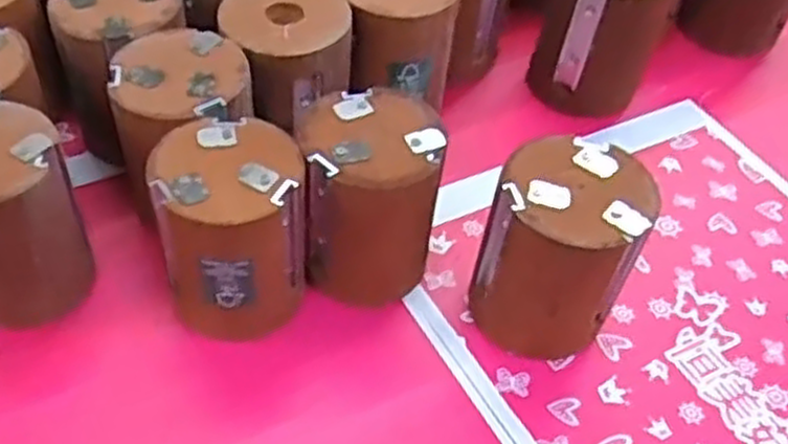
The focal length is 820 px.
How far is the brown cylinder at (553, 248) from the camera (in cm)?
44.9
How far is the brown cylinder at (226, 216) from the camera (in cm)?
45.5
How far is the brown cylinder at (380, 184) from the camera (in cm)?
47.1
